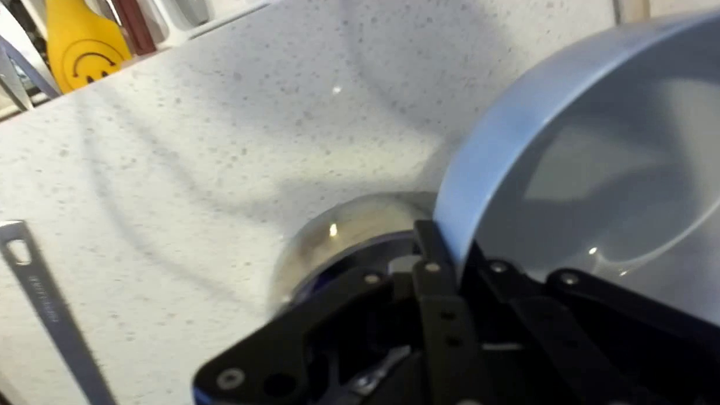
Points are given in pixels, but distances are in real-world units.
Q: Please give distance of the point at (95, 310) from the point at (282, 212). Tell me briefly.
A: roughly 0.151 metres
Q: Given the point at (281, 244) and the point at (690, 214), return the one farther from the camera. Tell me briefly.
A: Looks like the point at (281, 244).
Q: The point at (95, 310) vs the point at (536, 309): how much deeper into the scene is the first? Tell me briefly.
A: By about 0.209 metres.
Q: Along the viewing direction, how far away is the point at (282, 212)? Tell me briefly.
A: Approximately 0.316 metres.
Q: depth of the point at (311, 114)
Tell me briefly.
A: Approximately 0.302 metres.
